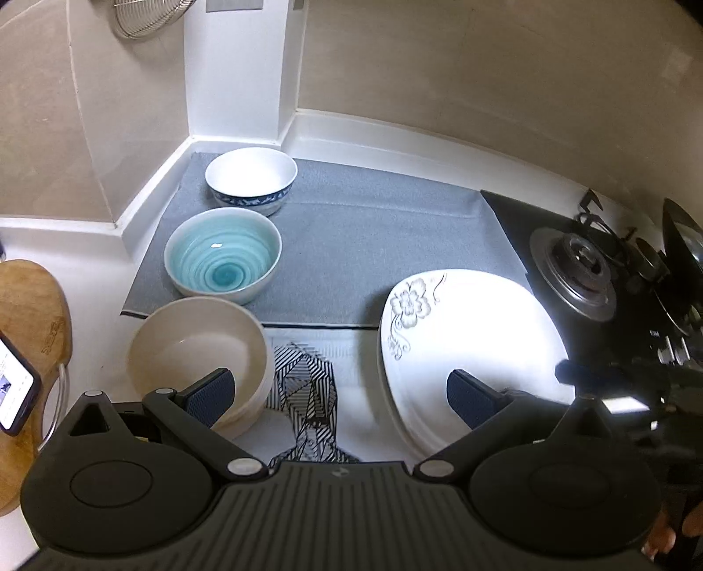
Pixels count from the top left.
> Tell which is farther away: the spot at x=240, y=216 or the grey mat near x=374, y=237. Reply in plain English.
Of the spot at x=240, y=216 and the grey mat near x=374, y=237, the more remote from the camera is the grey mat near x=374, y=237.
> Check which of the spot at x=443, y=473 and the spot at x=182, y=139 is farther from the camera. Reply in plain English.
Of the spot at x=443, y=473 and the spot at x=182, y=139, the one farther from the camera is the spot at x=182, y=139.
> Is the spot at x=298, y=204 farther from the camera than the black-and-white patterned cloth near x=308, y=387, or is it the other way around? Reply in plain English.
Out of the spot at x=298, y=204 and the black-and-white patterned cloth near x=308, y=387, the one further from the camera is the spot at x=298, y=204.
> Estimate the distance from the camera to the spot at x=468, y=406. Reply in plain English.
Seen from the camera, the spot at x=468, y=406 lies at a depth of 4.7 inches.
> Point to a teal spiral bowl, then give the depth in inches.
x=223, y=256, 14.1 inches
